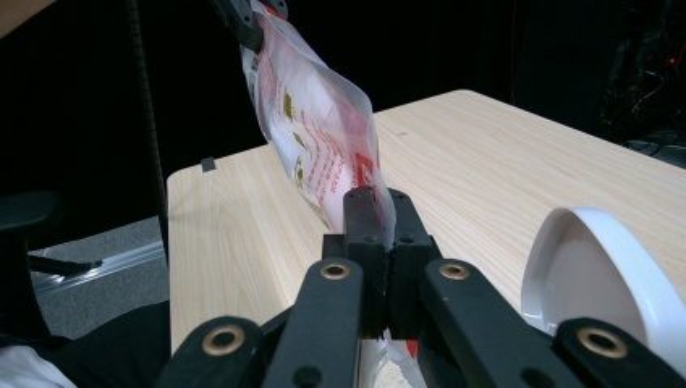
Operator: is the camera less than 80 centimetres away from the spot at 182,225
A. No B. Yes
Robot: B.
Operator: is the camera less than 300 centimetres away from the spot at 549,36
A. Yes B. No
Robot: A.
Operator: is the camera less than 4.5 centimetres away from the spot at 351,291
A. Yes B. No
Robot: B.
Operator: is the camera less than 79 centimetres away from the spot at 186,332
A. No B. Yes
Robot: B.
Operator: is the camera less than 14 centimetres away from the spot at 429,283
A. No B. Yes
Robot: B.
